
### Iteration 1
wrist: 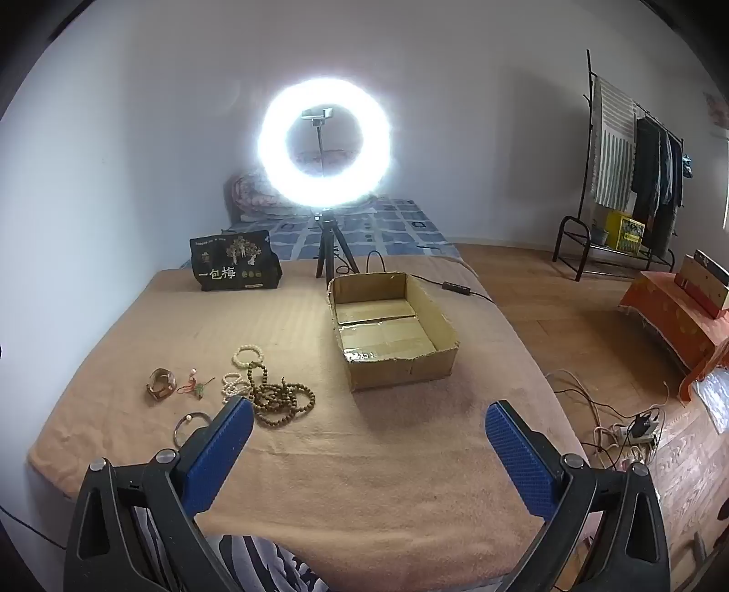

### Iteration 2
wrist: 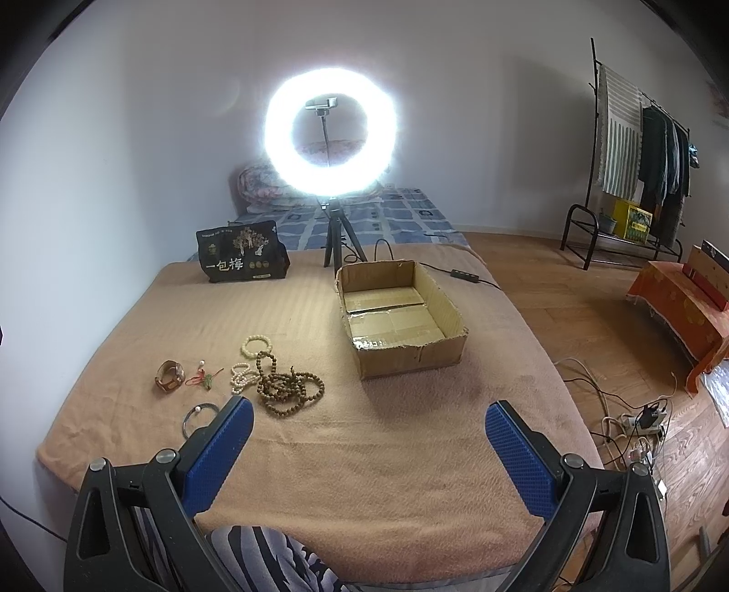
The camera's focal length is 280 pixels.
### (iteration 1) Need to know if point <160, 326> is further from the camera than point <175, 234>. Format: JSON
{"answer": false}

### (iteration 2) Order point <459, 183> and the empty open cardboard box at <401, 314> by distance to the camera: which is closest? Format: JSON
{"answer": "empty open cardboard box at <401, 314>"}


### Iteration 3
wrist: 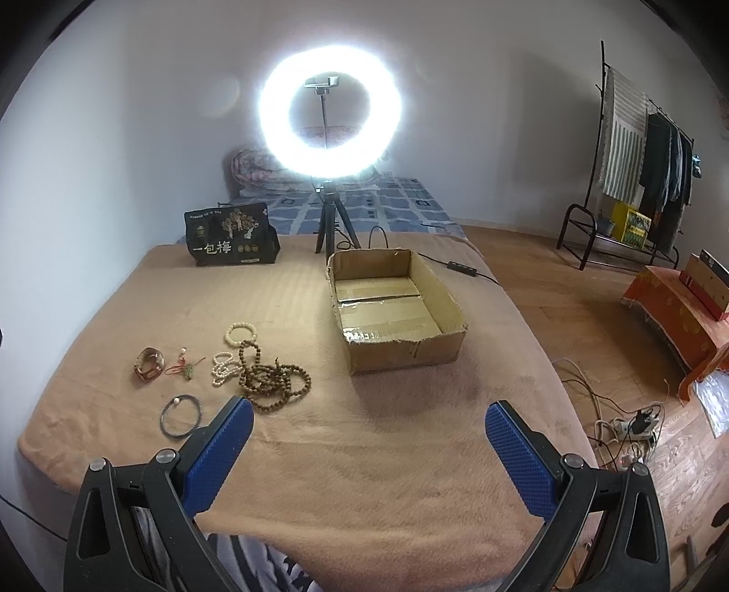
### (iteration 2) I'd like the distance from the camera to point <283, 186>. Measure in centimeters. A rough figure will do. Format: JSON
{"answer_cm": 122}

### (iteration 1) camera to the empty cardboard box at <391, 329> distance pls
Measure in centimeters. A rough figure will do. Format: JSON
{"answer_cm": 52}


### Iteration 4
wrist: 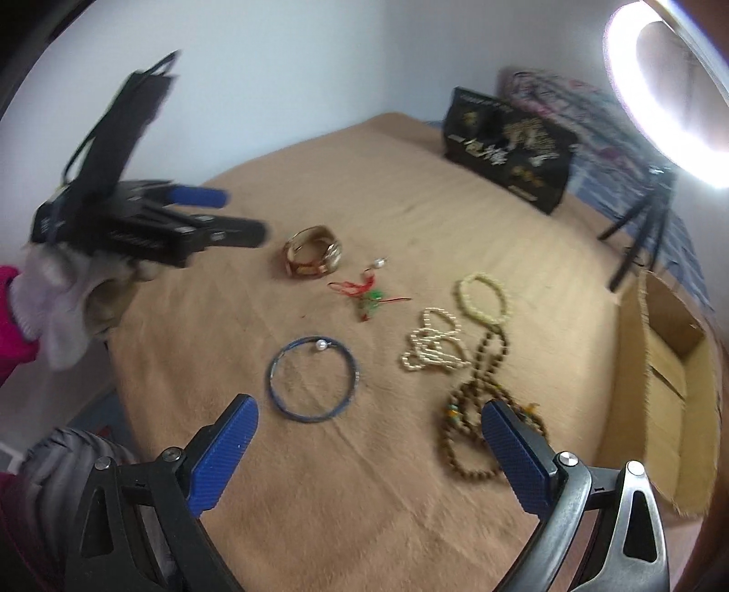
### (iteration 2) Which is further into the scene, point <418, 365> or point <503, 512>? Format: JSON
{"answer": "point <418, 365>"}

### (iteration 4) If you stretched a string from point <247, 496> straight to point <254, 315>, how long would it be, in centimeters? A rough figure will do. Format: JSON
{"answer_cm": 15}


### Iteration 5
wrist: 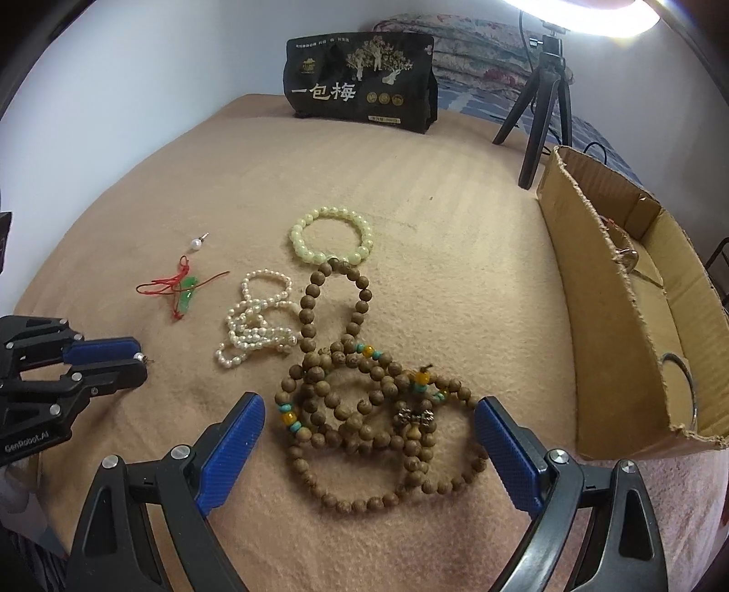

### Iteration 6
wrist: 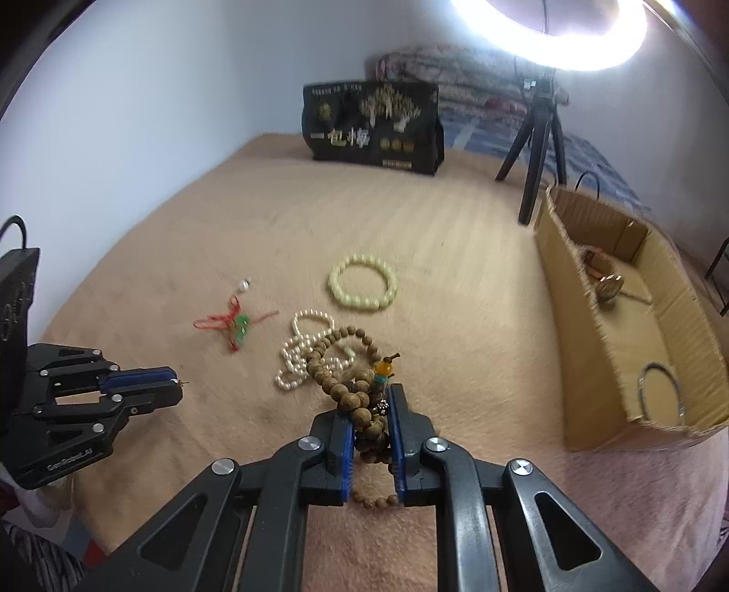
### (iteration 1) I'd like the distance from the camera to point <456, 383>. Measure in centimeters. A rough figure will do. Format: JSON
{"answer_cm": 41}

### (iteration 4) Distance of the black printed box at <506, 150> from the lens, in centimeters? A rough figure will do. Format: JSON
{"answer_cm": 35}

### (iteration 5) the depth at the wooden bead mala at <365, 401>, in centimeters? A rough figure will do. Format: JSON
{"answer_cm": 11}

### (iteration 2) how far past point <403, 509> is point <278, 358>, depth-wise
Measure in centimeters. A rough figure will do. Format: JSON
{"answer_cm": 20}

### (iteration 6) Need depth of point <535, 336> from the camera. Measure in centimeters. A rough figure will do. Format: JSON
{"answer_cm": 19}

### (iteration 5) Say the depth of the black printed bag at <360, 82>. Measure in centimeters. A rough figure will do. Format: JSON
{"answer_cm": 29}

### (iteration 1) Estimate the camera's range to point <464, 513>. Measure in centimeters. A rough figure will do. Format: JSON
{"answer_cm": 24}

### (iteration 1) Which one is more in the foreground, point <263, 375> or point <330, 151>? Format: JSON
{"answer": "point <263, 375>"}

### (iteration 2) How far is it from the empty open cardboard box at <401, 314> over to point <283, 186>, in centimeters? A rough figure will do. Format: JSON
{"answer_cm": 106}

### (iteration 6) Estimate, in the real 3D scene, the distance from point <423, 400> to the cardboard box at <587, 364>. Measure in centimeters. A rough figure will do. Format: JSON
{"answer_cm": 11}

